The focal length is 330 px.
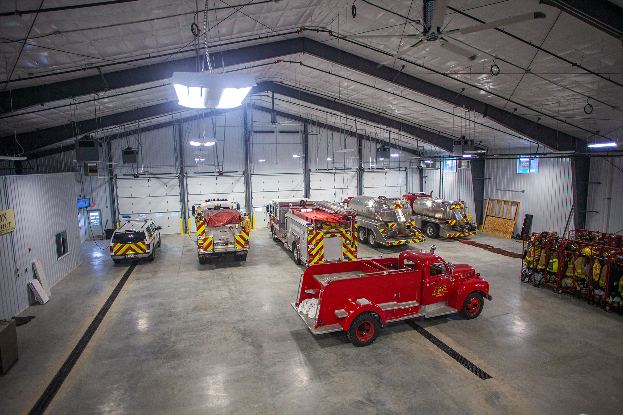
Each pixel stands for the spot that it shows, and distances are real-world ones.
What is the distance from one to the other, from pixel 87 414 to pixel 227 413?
2.23 meters

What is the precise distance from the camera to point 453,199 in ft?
77.3

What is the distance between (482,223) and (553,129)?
25.2 ft

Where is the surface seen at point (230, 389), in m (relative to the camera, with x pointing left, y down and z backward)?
(1.41, 3.18, -5.71)

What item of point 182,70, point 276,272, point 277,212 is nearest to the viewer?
point 182,70

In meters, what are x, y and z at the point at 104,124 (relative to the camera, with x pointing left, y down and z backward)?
(8.92, -3.56, -14.05)

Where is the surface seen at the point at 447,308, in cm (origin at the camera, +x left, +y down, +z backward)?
(-335, 248, -805)

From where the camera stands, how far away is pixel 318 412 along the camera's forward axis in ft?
16.7

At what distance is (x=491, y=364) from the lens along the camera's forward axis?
6316mm

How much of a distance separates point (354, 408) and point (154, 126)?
1980 cm

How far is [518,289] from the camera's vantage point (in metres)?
10.3

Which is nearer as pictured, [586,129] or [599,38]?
[599,38]

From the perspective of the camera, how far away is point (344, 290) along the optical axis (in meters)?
7.06

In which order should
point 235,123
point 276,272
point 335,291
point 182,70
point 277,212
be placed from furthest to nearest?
1. point 235,123
2. point 277,212
3. point 276,272
4. point 182,70
5. point 335,291

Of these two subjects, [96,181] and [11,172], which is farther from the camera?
[96,181]

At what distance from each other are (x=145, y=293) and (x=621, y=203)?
18.2 metres

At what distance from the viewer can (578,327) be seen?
7801mm

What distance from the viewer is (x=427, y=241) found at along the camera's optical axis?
17.8 metres

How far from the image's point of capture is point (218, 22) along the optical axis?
848 centimetres

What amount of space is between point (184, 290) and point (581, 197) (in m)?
16.8

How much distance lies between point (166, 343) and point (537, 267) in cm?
1110

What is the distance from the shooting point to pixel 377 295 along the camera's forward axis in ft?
24.2

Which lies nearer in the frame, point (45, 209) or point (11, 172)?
point (45, 209)
